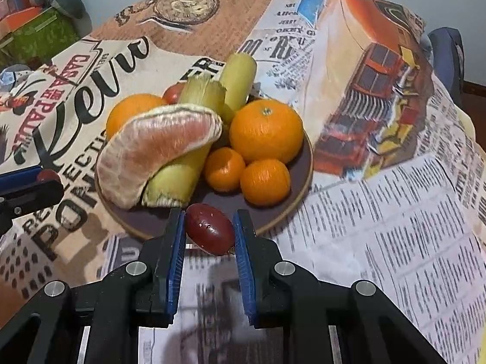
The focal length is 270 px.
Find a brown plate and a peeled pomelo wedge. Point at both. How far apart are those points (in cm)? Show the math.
Brown plate: pixel (143, 222), depth: about 19.1 cm
Peeled pomelo wedge: pixel (165, 133), depth: about 17.9 cm
Difference across the image: about 6.8 cm
Depth difference = 19.1 - 17.9 = 1.2 cm
Distance = sqrt(difference across the image^2 + depth difference^2) = sqrt(6.8^2 + 1.2^2) = 6.9 cm
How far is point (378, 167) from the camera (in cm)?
20.3
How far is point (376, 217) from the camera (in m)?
0.175
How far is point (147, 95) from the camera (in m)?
0.233
